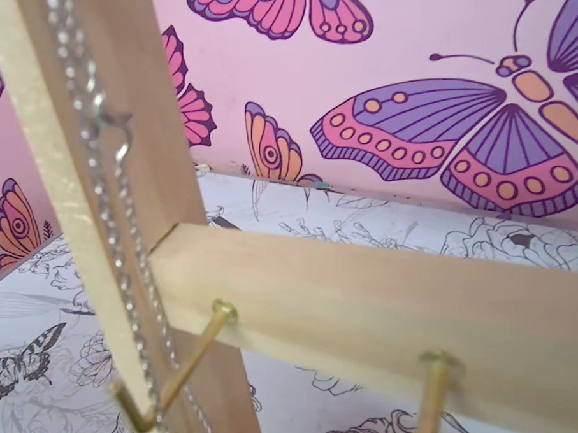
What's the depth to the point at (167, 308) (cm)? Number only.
9.6
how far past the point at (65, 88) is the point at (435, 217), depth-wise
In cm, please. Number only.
33.1
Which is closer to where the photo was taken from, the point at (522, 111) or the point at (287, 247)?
point at (287, 247)
